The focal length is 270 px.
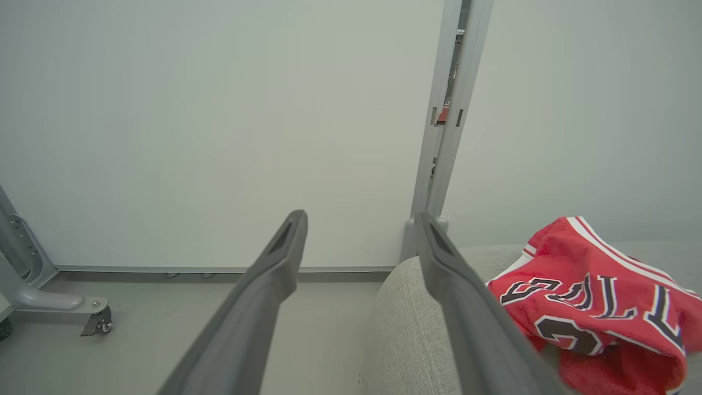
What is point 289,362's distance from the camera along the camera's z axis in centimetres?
57.5

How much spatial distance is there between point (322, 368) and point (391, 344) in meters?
0.328

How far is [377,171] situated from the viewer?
60.3 cm

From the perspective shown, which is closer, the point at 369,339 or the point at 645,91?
the point at 369,339

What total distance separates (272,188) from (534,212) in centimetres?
64.4

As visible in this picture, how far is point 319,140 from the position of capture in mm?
563

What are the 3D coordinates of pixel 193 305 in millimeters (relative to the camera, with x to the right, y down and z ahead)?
(-408, 283, 692)

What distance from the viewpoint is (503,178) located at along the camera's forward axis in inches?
24.47

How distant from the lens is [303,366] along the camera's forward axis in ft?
1.875

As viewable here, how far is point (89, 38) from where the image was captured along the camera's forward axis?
0.448m

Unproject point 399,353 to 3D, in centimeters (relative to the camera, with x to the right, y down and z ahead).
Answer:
(5.6, 17.7, 30.3)

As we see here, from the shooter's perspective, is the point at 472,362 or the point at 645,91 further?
the point at 645,91

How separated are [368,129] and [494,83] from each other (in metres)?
0.263

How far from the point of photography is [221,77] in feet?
1.627

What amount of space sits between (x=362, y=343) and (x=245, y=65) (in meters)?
0.633

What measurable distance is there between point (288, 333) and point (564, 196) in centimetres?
74.6

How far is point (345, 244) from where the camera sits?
693mm

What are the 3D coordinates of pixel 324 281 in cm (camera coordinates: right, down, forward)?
(-7.4, 24.4, 78.0)

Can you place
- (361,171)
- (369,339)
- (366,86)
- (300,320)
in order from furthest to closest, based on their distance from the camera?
(300,320) > (361,171) > (366,86) > (369,339)

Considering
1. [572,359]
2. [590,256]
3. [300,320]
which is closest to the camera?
[572,359]

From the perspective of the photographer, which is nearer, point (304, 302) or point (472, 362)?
point (472, 362)

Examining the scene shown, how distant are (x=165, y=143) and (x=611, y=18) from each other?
898 millimetres

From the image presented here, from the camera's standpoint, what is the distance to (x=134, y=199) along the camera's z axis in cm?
60.4
